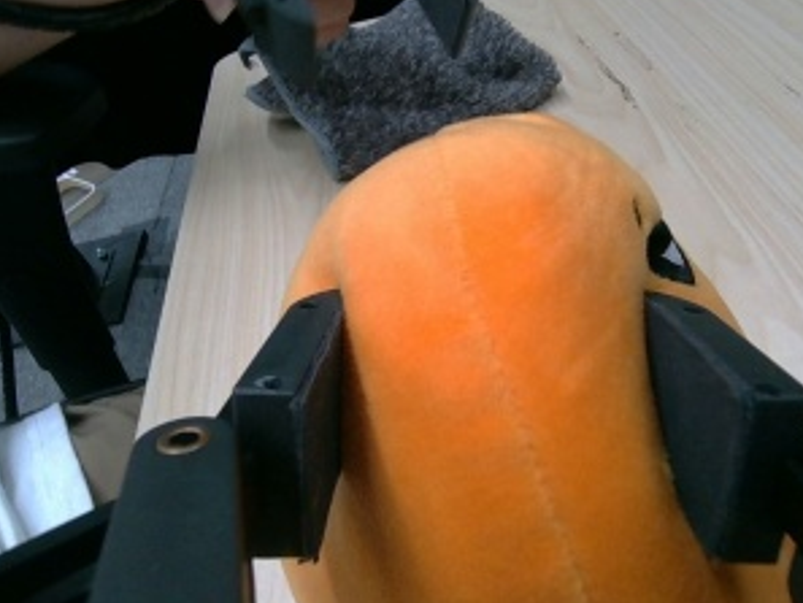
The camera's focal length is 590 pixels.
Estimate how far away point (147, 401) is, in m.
0.244
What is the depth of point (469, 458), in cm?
7.4
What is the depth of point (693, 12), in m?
0.399
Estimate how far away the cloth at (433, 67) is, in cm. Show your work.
Real size: about 13.7 cm
Edge pixels: (297, 120), (519, 35)
Apparent size = sqrt((519 - 297)^2 + (120 - 35)^2) = 238 px
Distance = focal length * real size / apparent size = 590 * 13.7 / 238 = 34.0 cm
